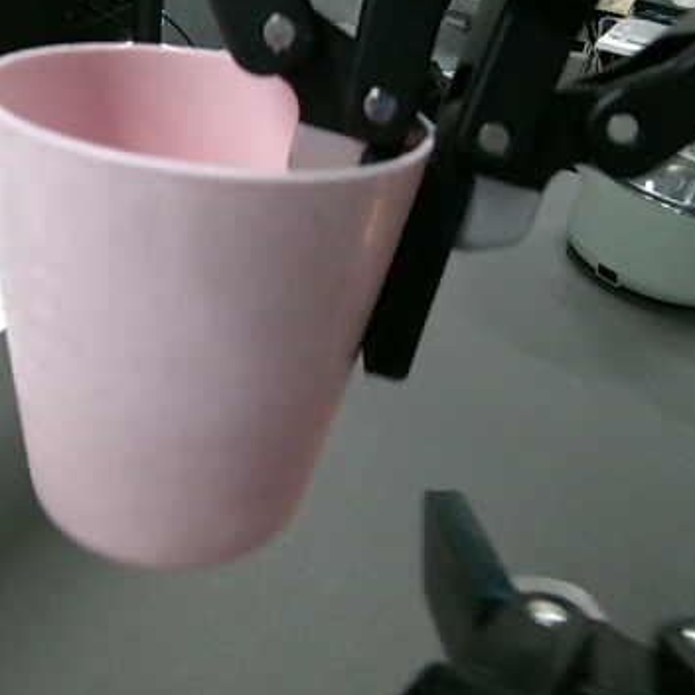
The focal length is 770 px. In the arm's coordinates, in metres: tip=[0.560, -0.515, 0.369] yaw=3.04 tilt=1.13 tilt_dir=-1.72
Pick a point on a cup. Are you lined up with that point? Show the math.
Cup: pixel (182, 305)
Where the gripper would land if lowered vertically: (209, 544)
Error right in the image ≈ -0.008 m
Error up in the image ≈ -0.007 m (measured in the arm's xy plane; from this camera angle, the point appears above the landing spot)
Image right, in the arm's axes = (cos(yaw), sin(yaw)) = (cos(3.04), sin(3.04)) = (-0.995, 0.101)
Image up, in the arm's axes = (-sin(yaw), cos(yaw)) = (-0.101, -0.995)
Move = error right * image right + error up * image up = -0.008 * (-0.995, 0.101) + (-0.007) * (-0.101, -0.995) = (0.009, 0.006) m
New position = tip + move = (0.560, -0.515) + (0.009, 0.006) = (0.569, -0.509) m
Length of the move = sqrt(0.009^2 + 0.006^2) = 0.011 m
Lined up (within 0.02 m)? 0.011 < 0.02, so yes
